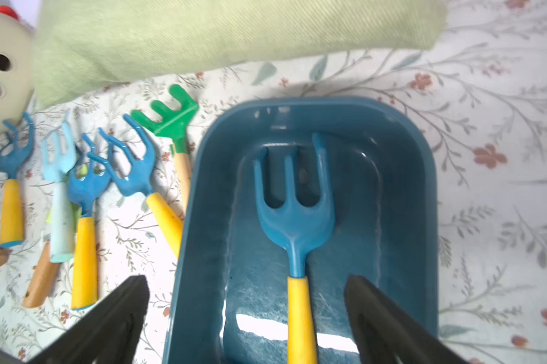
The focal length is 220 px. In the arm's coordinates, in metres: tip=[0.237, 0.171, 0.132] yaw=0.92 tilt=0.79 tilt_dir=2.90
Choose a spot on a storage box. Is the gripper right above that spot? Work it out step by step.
Storage box: pixel (203, 211)
Going straight down, the gripper lands at: (290, 258)
Offset right in the image ≈ -0.069 m
Offset up in the image ≈ 0.036 m
Image right, in the arm's axes = (cos(yaw), sin(yaw)) = (cos(0.92), sin(0.92)) = (0.606, 0.796)
Image up, in the arm's axes = (-sin(yaw), cos(yaw)) = (-0.796, 0.606)
Move = offset right × image right + offset up × image up = -0.069 × (0.606, 0.796) + 0.036 × (-0.796, 0.606) = (-0.070, -0.033) m
Target = tip + move = (0.237, 0.171) + (-0.070, -0.033) = (0.167, 0.138) m
Distance to move = √((-0.070)² + (-0.033)²) = 0.077 m
Lined up (within 0.02 m)? 0.077 ≥ 0.02, so no
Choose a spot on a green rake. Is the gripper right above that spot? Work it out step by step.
Green rake: pixel (173, 114)
Going straight down, the gripper lands at: (290, 258)
Offset right in the image ≈ -0.141 m
Offset up in the image ≈ 0.150 m
Image right, in the arm's axes = (cos(yaw), sin(yaw)) = (cos(0.92), sin(0.92)) = (0.606, 0.796)
Image up, in the arm's axes = (-sin(yaw), cos(yaw)) = (-0.796, 0.606)
Move = offset right × image right + offset up × image up = -0.141 × (0.606, 0.796) + 0.150 × (-0.796, 0.606) = (-0.205, -0.021) m
Target = tip + move = (0.237, 0.171) + (-0.205, -0.021) = (0.032, 0.150) m
Distance to move = √((-0.205)² + (-0.021)²) = 0.206 m
Lined up (within 0.02 m)? 0.206 ≥ 0.02, so no
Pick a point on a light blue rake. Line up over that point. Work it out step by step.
Light blue rake: pixel (58, 164)
Going straight down, the gripper lands at: (290, 258)
Offset right in the image ≈ -0.347 m
Offset up in the image ≈ 0.106 m
Image right, in the arm's axes = (cos(yaw), sin(yaw)) = (cos(0.92), sin(0.92)) = (0.606, 0.796)
Image up, in the arm's axes = (-sin(yaw), cos(yaw)) = (-0.796, 0.606)
Move = offset right × image right + offset up × image up = -0.347 × (0.606, 0.796) + 0.106 × (-0.796, 0.606) = (-0.295, -0.212) m
Target = tip + move = (0.237, 0.171) + (-0.295, -0.212) = (-0.058, -0.041) m
Distance to move = √((-0.295)² + (-0.212)²) = 0.363 m
Lined up before moving (within 0.02 m)? 0.363 ≥ 0.02, so no
